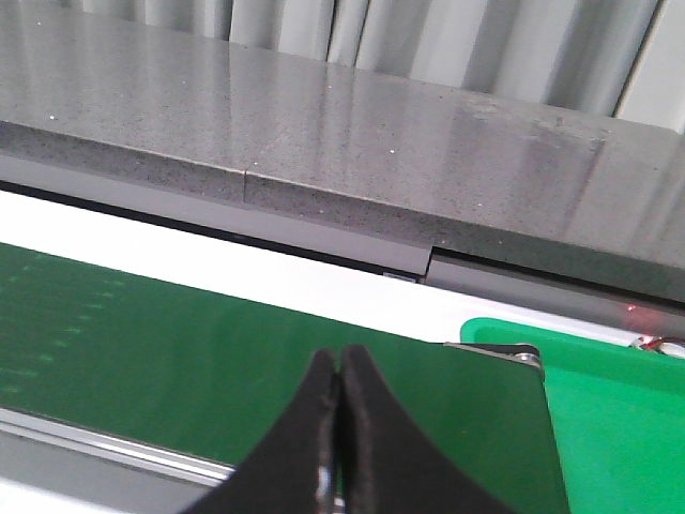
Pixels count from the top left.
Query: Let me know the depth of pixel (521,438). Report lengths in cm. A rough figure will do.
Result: Pixel (521,438) sits 34 centimeters from the camera.
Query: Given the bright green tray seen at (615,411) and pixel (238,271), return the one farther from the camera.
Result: In terms of distance to the camera, between the bright green tray seen at (615,411) and pixel (238,271) the larger belongs to pixel (238,271).
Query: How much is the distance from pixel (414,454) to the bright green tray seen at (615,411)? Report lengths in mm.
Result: Going straight from pixel (414,454) to the bright green tray seen at (615,411) covers 458 millimeters.
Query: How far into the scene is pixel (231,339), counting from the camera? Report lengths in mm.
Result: Relative to the camera, pixel (231,339) sits at a depth of 377 millimeters.
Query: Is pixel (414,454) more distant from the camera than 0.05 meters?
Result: Yes.
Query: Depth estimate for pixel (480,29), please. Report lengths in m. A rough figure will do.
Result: Pixel (480,29) lies at roughly 0.89 meters from the camera.
